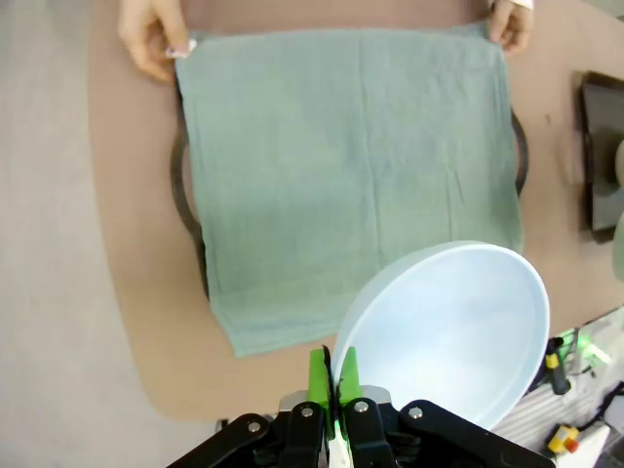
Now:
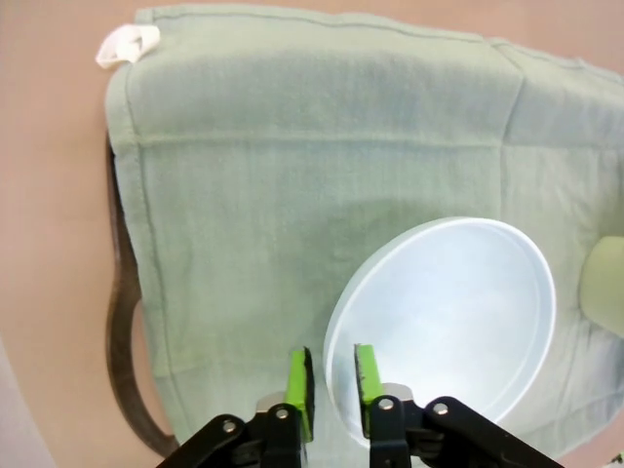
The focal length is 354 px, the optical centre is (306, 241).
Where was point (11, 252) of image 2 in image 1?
[97, 125]
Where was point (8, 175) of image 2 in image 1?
[99, 90]
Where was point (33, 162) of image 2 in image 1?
[113, 84]
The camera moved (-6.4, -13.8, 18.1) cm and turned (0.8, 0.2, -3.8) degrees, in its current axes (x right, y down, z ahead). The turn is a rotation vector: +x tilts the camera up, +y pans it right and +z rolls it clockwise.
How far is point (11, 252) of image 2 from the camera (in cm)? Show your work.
Match in image 1: (97, 125)
Lens distortion: too large to triangulate
Depth by eye ~ 13.4 cm
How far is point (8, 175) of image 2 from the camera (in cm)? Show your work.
Match in image 1: (99, 90)
Lens distortion: too large to triangulate
Depth by eye ~ 12.7 cm
